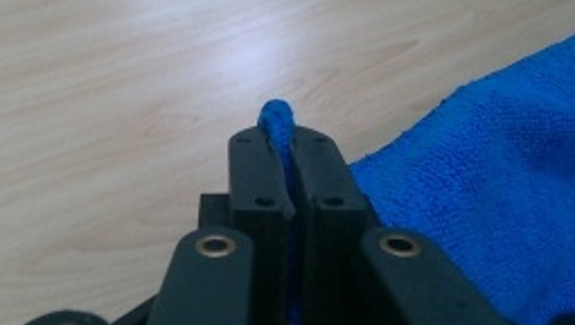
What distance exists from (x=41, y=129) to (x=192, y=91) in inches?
3.43

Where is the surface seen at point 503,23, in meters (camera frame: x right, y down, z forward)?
(0.159, -0.103, 0.380)

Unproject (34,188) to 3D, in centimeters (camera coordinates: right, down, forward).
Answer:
(-12.0, 1.3, 22.0)

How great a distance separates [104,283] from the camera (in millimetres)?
194

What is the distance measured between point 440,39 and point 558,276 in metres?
0.221

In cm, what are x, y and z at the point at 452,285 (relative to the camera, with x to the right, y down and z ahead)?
(2.1, 1.6, 6.6)

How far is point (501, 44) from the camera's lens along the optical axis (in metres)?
0.359

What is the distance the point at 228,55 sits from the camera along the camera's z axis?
1.025ft

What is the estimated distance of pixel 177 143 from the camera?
253mm

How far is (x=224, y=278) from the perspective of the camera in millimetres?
64

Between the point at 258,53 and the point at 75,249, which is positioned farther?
the point at 258,53

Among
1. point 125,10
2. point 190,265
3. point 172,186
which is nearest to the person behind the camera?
point 190,265

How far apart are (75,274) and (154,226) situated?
3.9 centimetres

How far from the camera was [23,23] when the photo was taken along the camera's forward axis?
312 millimetres

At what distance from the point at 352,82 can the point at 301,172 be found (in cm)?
22.4

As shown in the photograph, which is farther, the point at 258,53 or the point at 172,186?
the point at 258,53

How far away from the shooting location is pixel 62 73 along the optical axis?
0.918 ft

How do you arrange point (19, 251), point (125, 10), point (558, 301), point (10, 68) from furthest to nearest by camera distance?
point (125, 10) > point (10, 68) > point (19, 251) > point (558, 301)

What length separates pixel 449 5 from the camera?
0.390 meters

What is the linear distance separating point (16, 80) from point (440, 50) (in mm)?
275

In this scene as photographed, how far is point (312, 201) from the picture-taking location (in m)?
0.082

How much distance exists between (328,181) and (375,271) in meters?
0.023

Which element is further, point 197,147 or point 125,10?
point 125,10
